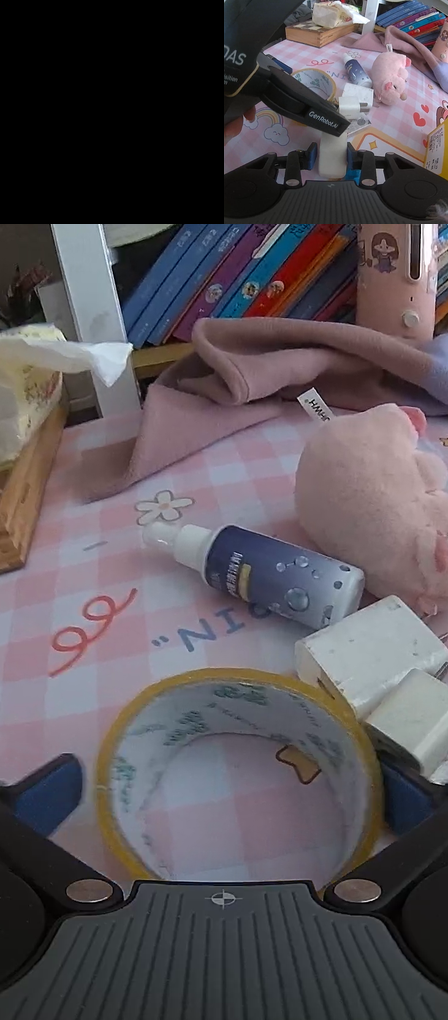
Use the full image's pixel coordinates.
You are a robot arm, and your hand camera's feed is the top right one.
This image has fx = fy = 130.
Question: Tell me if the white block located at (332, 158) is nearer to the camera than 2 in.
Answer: no

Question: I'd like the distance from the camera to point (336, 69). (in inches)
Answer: 10.9

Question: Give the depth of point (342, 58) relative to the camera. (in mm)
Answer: 306

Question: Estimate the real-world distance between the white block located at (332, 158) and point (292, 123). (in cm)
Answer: 10.1

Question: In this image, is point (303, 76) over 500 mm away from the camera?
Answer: no

